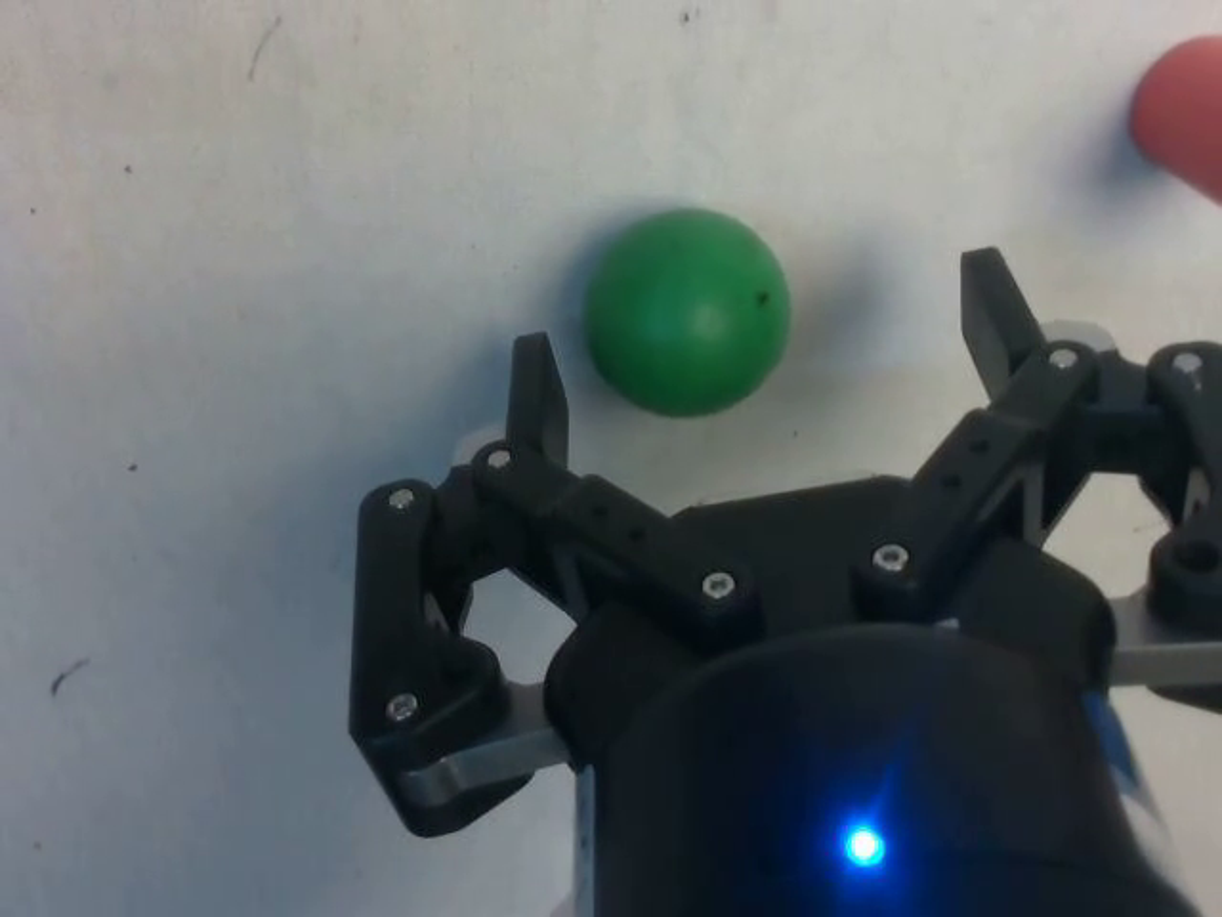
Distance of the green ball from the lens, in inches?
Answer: 9.0
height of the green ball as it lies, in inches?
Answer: 1.5
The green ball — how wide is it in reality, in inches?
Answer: 1.6
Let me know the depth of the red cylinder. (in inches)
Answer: 9.6
